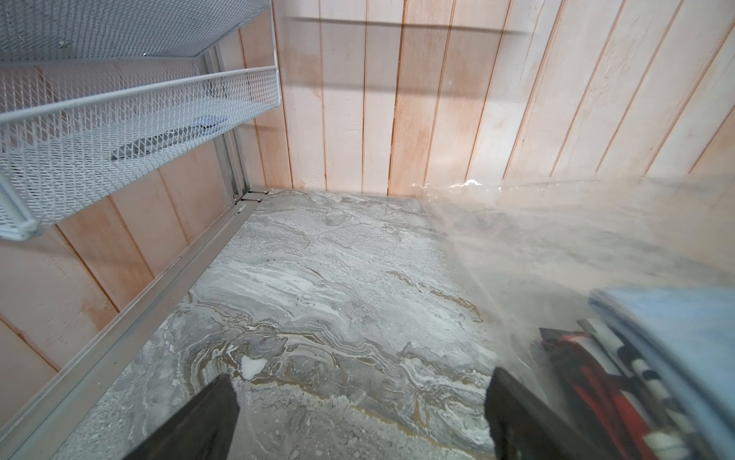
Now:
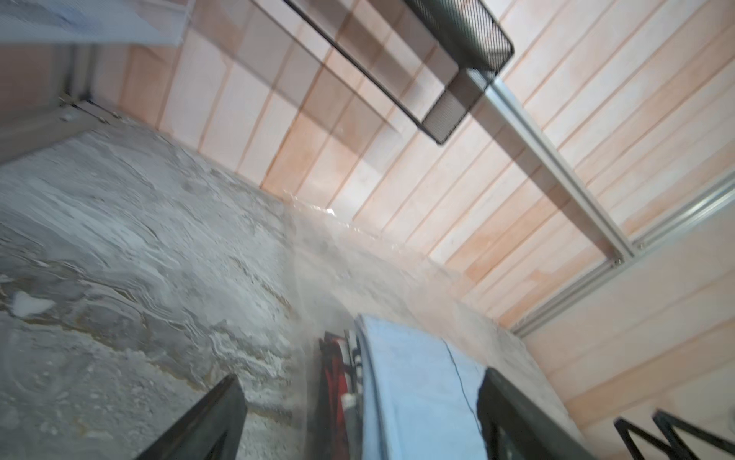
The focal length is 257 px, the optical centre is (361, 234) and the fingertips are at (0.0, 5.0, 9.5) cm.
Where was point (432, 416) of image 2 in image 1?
out of view
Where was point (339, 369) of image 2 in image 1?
[606, 386]
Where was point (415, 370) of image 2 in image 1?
out of view
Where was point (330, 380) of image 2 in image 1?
[595, 404]
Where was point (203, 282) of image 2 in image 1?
[373, 306]
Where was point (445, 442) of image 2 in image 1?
out of view
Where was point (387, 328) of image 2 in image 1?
[668, 300]
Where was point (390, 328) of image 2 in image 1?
[675, 299]
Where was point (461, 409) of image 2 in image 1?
out of view
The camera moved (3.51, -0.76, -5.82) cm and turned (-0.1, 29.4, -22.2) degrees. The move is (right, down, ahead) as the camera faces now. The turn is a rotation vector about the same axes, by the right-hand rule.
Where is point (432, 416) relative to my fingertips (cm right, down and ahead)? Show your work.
Same point in image 1: out of view, so can't triangulate
Depth ≈ 23.6 cm
Right of the camera ≈ 6.5 cm
Down from the camera ≈ 15.6 cm
Offset = (right, down, depth) − fingertips = (6.5, 15.6, 23.6) − (0.0, 5.0, 9.5) = (6.5, 10.6, 14.1) cm
Is that point where the fingertips would close? no
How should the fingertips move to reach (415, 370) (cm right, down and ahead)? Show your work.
Same point in image 1: out of view, so can't triangulate
Depth ≈ 26.4 cm
Right of the camera ≈ 5.5 cm
Down from the camera ≈ 13.1 cm
Offset = (right, down, depth) − fingertips = (5.5, 13.1, 26.4) − (0.0, 5.0, 9.5) = (5.5, 8.1, 16.9) cm
Is that point where the fingertips would close? no
